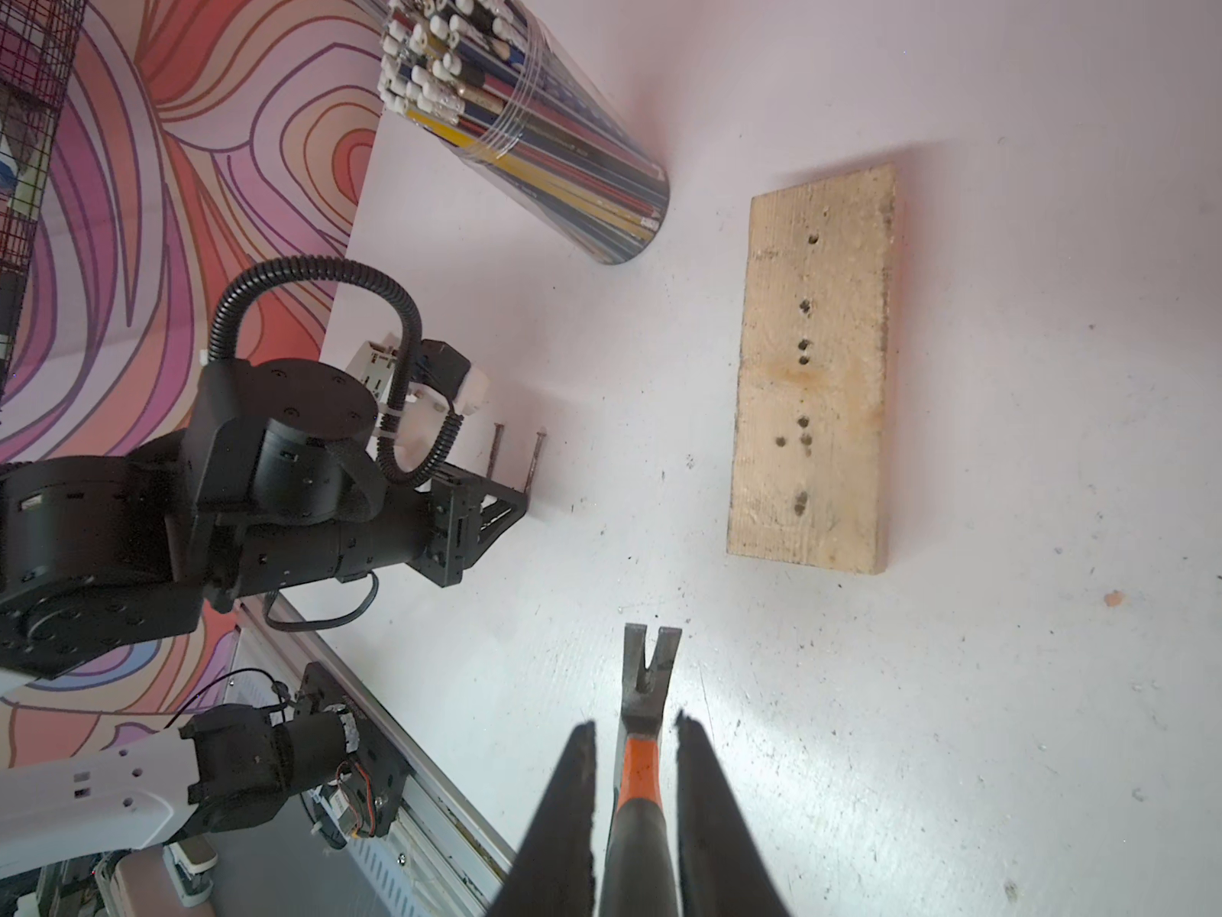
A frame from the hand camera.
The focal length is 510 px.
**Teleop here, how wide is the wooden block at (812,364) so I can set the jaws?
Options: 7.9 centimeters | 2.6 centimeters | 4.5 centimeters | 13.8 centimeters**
7.9 centimeters

